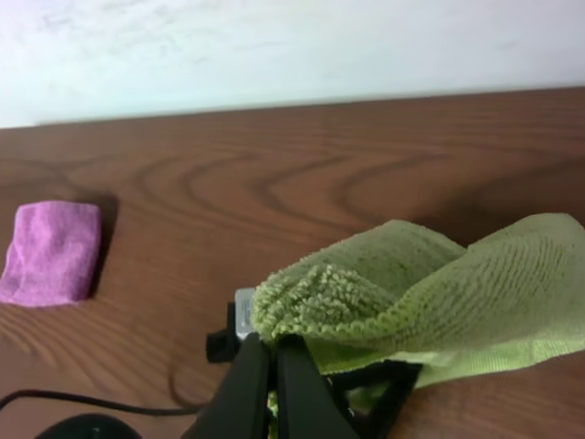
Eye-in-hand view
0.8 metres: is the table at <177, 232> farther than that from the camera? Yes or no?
No.
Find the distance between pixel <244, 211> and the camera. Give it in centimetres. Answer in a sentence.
Relative to the camera, pixel <244, 211> sits at a depth of 41.6 centimetres.
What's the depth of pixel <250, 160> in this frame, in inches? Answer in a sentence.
Looking through the camera, pixel <250, 160> is about 17.4 inches away.
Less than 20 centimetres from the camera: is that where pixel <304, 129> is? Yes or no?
No.
